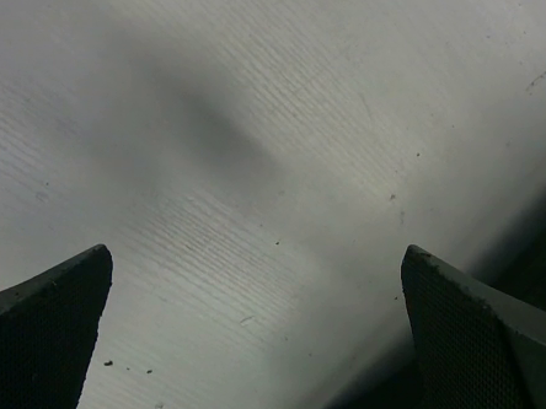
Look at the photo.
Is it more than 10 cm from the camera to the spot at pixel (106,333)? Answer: yes
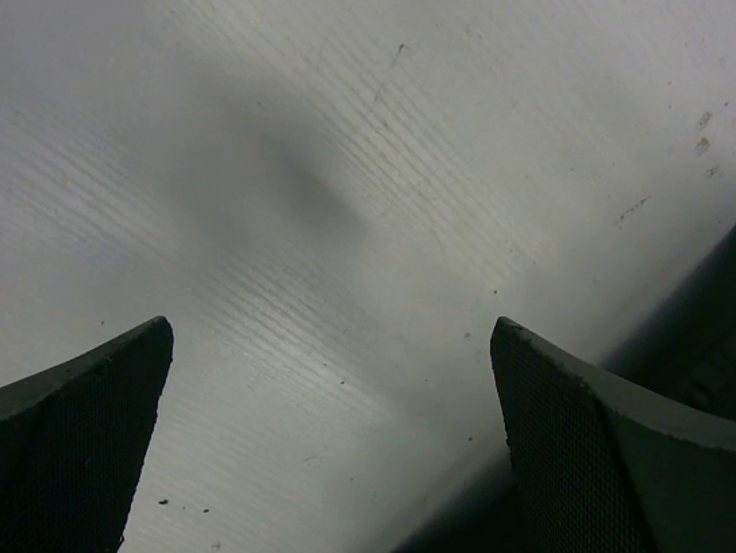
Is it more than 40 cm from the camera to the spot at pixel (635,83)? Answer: no
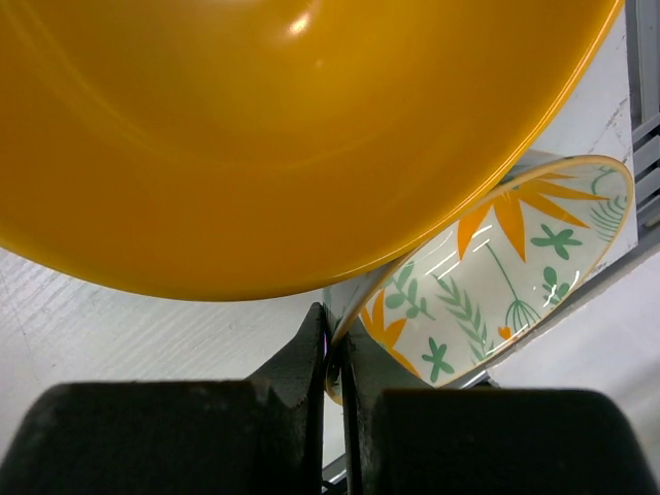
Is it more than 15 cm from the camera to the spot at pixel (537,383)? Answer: yes
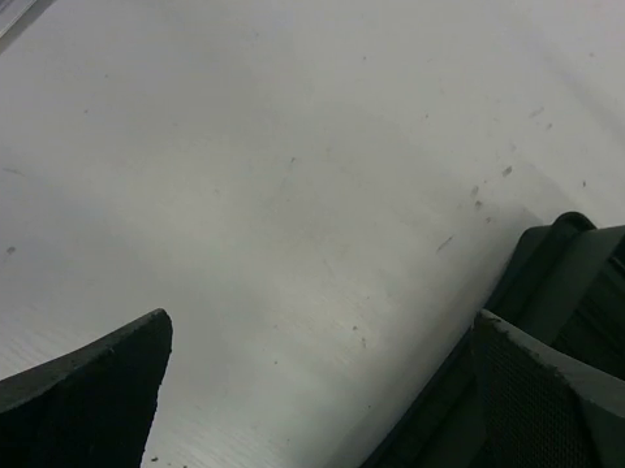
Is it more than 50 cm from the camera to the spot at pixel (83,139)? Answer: no
